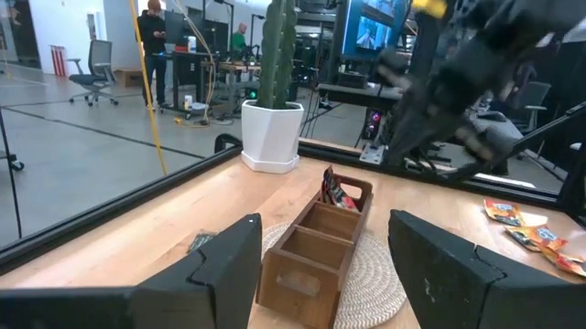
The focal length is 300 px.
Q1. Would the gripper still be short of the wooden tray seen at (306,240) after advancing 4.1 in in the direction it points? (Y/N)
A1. Y.

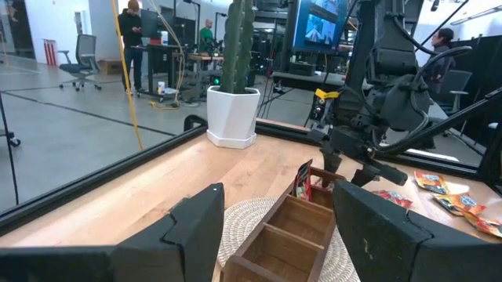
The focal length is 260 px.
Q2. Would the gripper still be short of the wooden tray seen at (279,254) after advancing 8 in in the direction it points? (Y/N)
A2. N.

